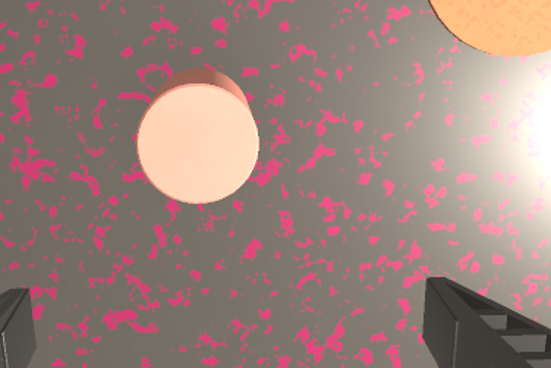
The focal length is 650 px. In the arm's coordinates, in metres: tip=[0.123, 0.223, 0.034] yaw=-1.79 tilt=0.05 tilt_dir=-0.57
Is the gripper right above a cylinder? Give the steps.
Cylinder: pixel (197, 137)
Where the gripper would land: (219, 168)
Gap right in the picture ≈ -0.009 m
Gap up in the picture ≈ 0.013 m
Picture right, in the arm's axes = (cos(yaw), sin(yaw)) = (cos(-1.79), sin(-1.79)) = (-0.217, -0.976)
Picture up, in the arm's axes = (-sin(yaw), cos(yaw)) = (0.976, -0.217)
Move = gap right × picture right + gap up × picture up = -0.009 × (-0.217, -0.976) + 0.013 × (0.976, -0.217) = (0.015, 0.006) m
New position = tip + move = (0.123, 0.223) + (0.015, 0.006) = (0.138, 0.229) m
Distance to move = √(0.015² + 0.006²) = 0.016 m
Lined up (within 0.02 m)? 0.016 < 0.02, so yes
